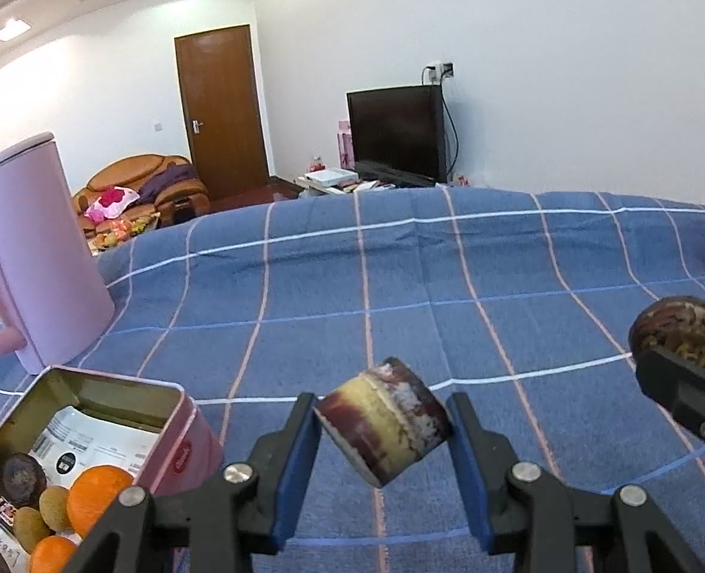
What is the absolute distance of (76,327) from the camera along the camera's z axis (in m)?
0.289

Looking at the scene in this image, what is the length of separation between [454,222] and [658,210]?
0.830 feet

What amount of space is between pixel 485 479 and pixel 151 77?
4.431 metres

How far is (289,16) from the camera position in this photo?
2.603 metres

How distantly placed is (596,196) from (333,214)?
0.284 m

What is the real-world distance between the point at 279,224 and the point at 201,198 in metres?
3.008

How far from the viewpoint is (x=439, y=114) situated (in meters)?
1.403

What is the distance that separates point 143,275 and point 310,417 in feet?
1.144

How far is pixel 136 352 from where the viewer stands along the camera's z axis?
0.910 feet

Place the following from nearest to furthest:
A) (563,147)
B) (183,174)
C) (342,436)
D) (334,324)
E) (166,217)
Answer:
(342,436) → (334,324) → (563,147) → (166,217) → (183,174)

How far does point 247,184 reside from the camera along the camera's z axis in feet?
13.669

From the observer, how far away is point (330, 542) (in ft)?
0.436

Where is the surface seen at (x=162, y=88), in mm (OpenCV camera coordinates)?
(-2106, -2173, 3211)

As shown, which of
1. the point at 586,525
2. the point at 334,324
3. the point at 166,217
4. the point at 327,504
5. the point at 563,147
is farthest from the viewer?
the point at 166,217

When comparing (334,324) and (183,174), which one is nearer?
(334,324)

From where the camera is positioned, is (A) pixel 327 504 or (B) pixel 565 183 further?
(B) pixel 565 183

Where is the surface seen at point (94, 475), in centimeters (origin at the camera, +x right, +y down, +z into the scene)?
(-12.9, 8.8, 12.9)

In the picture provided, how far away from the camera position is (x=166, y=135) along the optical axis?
343.9cm

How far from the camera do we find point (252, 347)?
10.47 inches

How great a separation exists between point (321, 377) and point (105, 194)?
138.08 inches

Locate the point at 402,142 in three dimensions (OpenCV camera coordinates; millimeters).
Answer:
(232, -695, 1666)

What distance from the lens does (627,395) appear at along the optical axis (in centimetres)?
17.3

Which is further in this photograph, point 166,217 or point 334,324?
point 166,217
